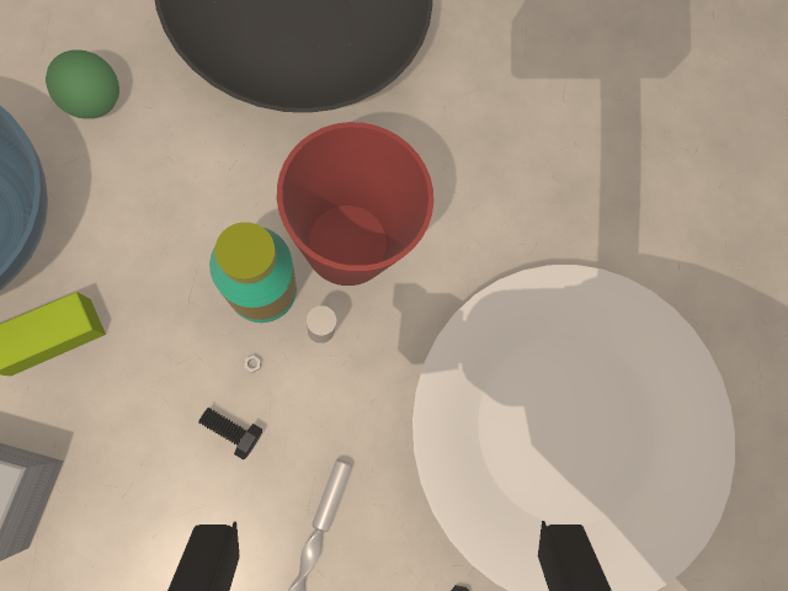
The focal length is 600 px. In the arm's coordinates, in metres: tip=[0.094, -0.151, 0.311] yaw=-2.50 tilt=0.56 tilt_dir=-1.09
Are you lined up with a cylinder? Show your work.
Cylinder: pixel (320, 324)
Where the gripper would land: (345, 462)
Offset right in the picture: about -0.018 m
Offset up in the picture: about 0.083 m
Picture right, in the arm's axes = (cos(yaw), sin(yaw)) = (cos(-2.50), sin(-2.50)) = (-0.801, -0.598)
Picture up, in the arm's axes = (-sin(yaw), cos(yaw)) = (0.598, -0.801)
Move = offset right * picture right + offset up * picture up = -0.018 * (-0.801, -0.598) + 0.083 * (0.598, -0.801) = (0.064, -0.056) m
Target = tip + move = (0.094, -0.151) + (0.064, -0.056) = (0.158, -0.207) m
Distance to move = sqrt(0.064^2 + (-0.056)^2) = 0.085 m
Lined up (within 0.02 m)? 0.085 >= 0.02, so no
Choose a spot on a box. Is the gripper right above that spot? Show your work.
Box: pixel (47, 333)
Where the gripper would land: (345, 462)
Offset right in the picture: about -0.179 m
Offset up in the picture: about 0.078 m
Picture right, in the arm's axes = (cos(yaw), sin(yaw)) = (cos(-2.50), sin(-2.50)) = (-0.801, -0.598)
Picture up, in the arm's axes = (-sin(yaw), cos(yaw)) = (0.598, -0.801)
Move = offset right * picture right + offset up * picture up = -0.179 * (-0.801, -0.598) + 0.078 * (0.598, -0.801) = (0.190, 0.045) m
Target = tip + move = (0.094, -0.151) + (0.190, 0.045) = (0.284, -0.106) m
Distance to move = sqrt(0.190^2 + 0.045^2) = 0.195 m
Lined up (within 0.02 m)? 0.195 >= 0.02, so no
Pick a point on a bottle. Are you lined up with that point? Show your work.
Bottle: pixel (254, 272)
Where the gripper would land: (345, 462)
Offset right in the picture: about -0.052 m
Offset up in the picture: about 0.101 m
Picture right, in the arm's axes = (cos(yaw), sin(yaw)) = (cos(-2.50), sin(-2.50)) = (-0.801, -0.598)
Picture up, in the arm's axes = (-sin(yaw), cos(yaw)) = (0.598, -0.801)
Move = offset right * picture right + offset up * picture up = -0.052 * (-0.801, -0.598) + 0.101 * (0.598, -0.801) = (0.102, -0.050) m
Target = tip + move = (0.094, -0.151) + (0.102, -0.050) = (0.196, -0.201) m
Distance to move = sqrt(0.102^2 + (-0.050)^2) = 0.114 m
Lined up (within 0.02 m)? 0.114 >= 0.02, so no
